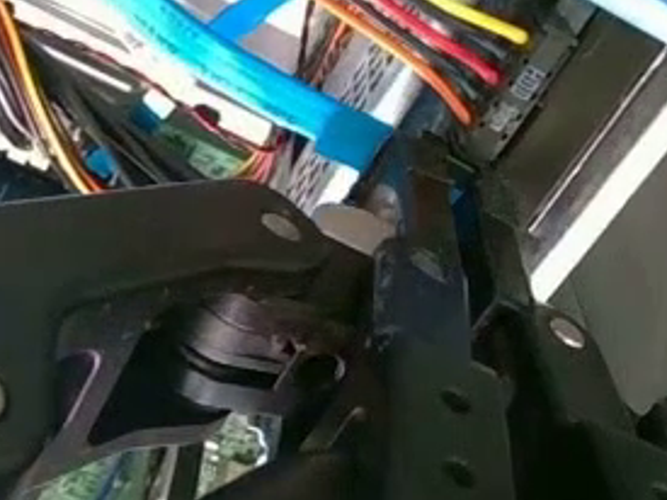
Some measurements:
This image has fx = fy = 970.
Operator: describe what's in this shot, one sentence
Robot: A close-up of a dark gripper mechanism in front of what looks like the inside of an electronics enclosure, with bundles of coloured wires, a connector and bits of circuit board.
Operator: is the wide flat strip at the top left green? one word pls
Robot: Blue
Operator: Which would the camera see as farther away: the spot at (61,57) or the spot at (624,447)?
Robot: spot at (61,57)
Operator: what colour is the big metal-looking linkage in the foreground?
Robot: It's black.
Operator: Out of the spot located at (505,83) and the spot at (30,452), which one is the farther away?
Robot: spot located at (505,83)
